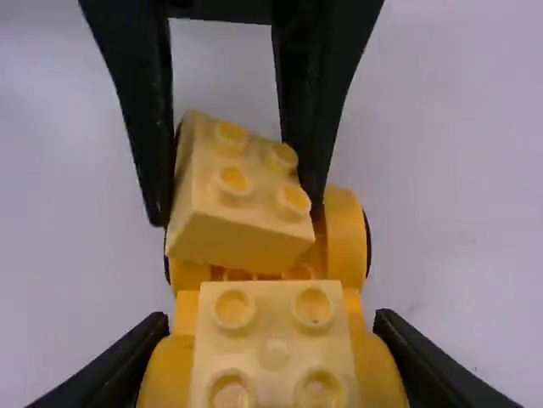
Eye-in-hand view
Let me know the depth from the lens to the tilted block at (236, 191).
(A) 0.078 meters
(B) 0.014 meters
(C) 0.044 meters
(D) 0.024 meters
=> A
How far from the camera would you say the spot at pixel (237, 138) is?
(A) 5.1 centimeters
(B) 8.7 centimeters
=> B
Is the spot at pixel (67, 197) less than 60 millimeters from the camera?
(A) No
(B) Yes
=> A
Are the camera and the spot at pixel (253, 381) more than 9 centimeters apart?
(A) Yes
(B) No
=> B
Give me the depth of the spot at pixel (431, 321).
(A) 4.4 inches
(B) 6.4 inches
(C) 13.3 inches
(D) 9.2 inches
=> A
